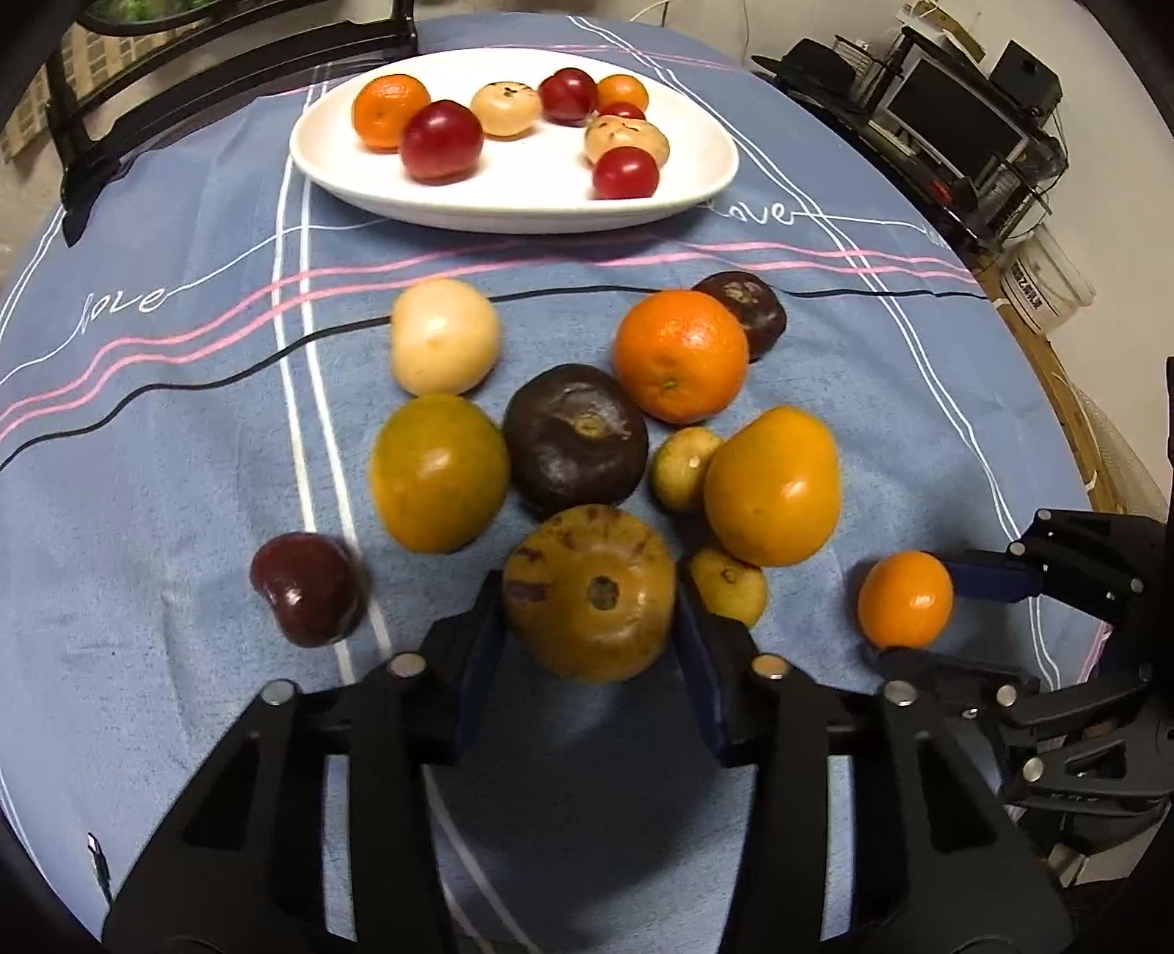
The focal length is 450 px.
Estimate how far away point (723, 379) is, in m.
0.132
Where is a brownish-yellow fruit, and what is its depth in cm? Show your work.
Pixel: (588, 584)
Edge pixels: (503, 589), (674, 596)
Size in the image = sqrt((674 - 503)**2 + (596 - 589)**2) = 171 px
Physical size ~ 4.1 cm
Depth = focal length * physical size / size in the image = 450 * 4.1 / 171 = 10.8 cm
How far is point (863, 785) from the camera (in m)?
0.053
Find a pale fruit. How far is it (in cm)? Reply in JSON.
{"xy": [446, 329], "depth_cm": 12.3}
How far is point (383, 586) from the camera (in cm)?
11.6
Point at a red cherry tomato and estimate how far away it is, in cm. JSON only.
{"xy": [442, 140], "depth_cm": 15.7}
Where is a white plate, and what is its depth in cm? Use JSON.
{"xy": [527, 187], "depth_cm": 19.0}
